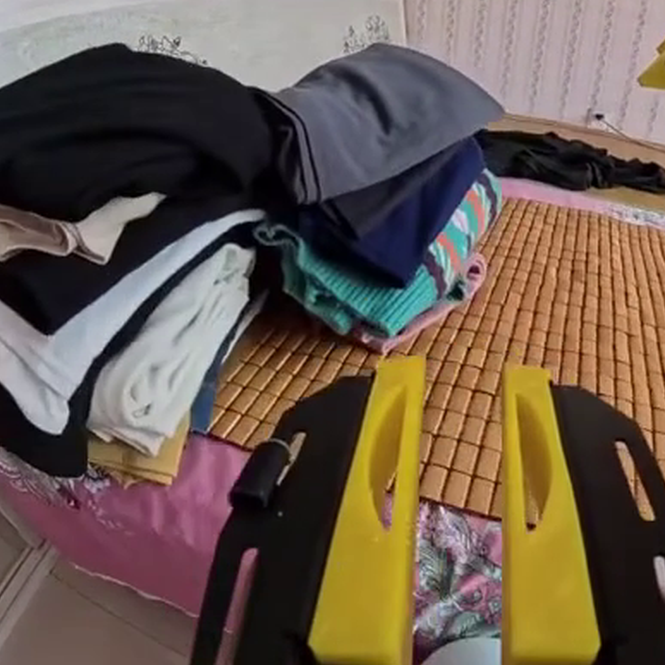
The distance between the lens and point x=605, y=62 is 180.5 cm.
Between point x=177, y=26 and point x=103, y=177, the one that lies farther from the camera is point x=177, y=26.
Measured point to point, point x=103, y=492 and point x=157, y=98 are 48.4 cm apart.
From where the picture was taken, point x=103, y=492 is about 61.6 cm away.
For point x=492, y=28 versus point x=157, y=98, closer to the camera is point x=157, y=98.
The Euclidean distance from point x=148, y=133 to point x=605, y=62 measures 221.8 cm.
In this image, the depth of point x=148, y=133 is roughly 44.9 cm.
